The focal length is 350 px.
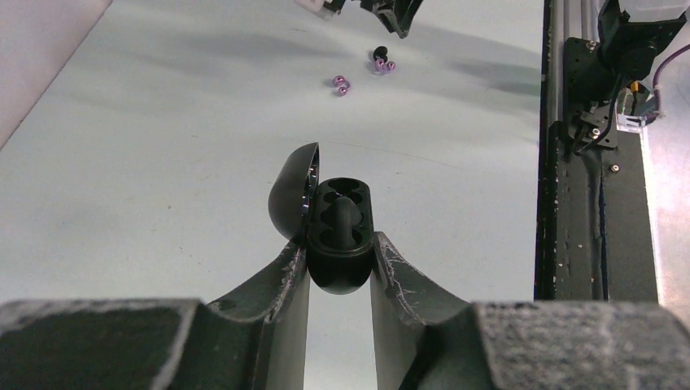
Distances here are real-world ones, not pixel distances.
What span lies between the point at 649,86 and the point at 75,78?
861mm

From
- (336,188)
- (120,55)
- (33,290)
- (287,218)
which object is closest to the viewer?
(287,218)

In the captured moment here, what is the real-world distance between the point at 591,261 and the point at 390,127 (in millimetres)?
301

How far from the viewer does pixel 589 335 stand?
3.2 cm

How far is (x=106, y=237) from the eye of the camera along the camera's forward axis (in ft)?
1.369

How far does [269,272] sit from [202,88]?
1.601 feet

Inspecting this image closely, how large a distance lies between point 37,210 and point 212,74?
28.5 centimetres

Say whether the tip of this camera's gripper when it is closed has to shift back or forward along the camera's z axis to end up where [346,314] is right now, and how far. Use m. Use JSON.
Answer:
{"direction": "forward", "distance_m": 0.241}

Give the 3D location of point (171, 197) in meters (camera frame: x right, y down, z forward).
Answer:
(-0.223, 0.003, 0.441)

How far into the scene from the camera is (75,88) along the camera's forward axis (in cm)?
50.2

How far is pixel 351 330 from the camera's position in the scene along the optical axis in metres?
0.384

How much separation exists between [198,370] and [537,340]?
1.39 inches

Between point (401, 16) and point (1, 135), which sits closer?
point (401, 16)

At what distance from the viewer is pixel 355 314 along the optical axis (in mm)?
391

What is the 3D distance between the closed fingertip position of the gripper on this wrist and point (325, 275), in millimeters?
31

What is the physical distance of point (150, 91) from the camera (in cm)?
50.4

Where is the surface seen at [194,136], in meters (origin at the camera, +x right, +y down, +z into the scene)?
(-0.210, -0.081, 0.477)

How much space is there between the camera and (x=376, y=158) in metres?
0.471

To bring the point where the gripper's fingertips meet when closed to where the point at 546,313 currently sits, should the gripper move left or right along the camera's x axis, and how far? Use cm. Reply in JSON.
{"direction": "right", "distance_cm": 2.1}

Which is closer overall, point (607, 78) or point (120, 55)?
point (607, 78)

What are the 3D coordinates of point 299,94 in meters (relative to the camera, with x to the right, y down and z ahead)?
(-0.069, -0.147, 0.509)

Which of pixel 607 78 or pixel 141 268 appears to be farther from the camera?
pixel 607 78

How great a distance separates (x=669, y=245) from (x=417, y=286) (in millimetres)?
518

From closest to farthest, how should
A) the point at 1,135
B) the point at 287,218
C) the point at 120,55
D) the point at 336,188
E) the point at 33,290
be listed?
the point at 287,218 < the point at 336,188 < the point at 33,290 < the point at 1,135 < the point at 120,55

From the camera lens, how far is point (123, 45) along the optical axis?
1.763ft

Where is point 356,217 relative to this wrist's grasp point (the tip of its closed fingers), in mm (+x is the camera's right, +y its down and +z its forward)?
(5, -11, -18)

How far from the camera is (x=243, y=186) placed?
44.9 centimetres
